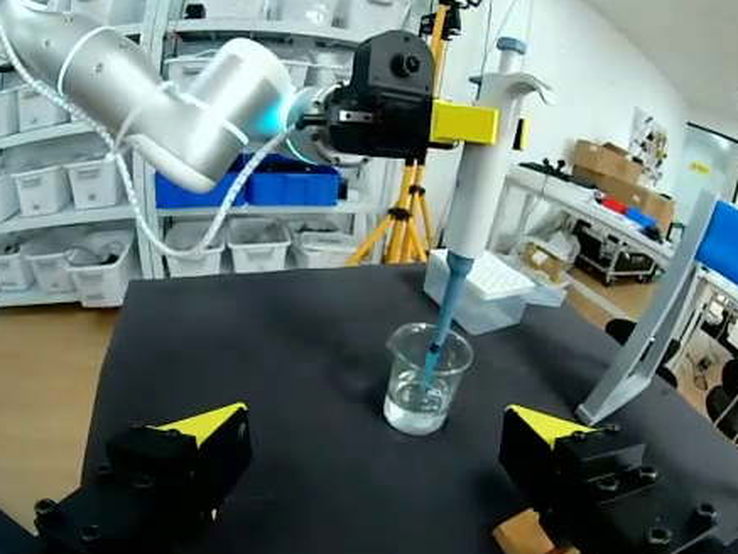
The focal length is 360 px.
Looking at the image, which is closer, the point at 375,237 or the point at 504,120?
the point at 504,120

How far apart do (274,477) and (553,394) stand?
30.7 centimetres

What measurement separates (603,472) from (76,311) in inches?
82.19

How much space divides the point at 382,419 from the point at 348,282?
0.837 feet

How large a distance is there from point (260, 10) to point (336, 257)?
4.159ft

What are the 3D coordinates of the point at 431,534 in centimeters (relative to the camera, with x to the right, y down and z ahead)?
(4.4, 18.6, 20.5)

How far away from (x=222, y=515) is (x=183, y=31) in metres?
1.627

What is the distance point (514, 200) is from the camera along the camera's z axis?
9.025 ft

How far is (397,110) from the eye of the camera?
0.783 ft

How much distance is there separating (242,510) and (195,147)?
32.9 centimetres

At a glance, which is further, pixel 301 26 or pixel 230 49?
pixel 301 26

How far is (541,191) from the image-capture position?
2.037 m

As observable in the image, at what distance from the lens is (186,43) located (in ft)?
4.552

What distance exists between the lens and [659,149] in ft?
10.911

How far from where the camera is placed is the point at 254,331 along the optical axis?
39.7cm

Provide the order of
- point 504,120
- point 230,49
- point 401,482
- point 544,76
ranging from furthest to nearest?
point 544,76, point 230,49, point 401,482, point 504,120

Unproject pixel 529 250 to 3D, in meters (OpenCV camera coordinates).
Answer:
(1.028, -0.172, 2.124)

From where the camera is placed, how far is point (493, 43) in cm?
208.2

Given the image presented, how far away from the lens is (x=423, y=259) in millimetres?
1696

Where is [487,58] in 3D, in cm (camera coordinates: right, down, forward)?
(83.9, -158.5, 212.0)

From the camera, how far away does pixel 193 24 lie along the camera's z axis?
3.491 ft

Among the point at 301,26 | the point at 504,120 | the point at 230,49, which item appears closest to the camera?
the point at 504,120

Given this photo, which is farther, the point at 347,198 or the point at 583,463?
the point at 347,198
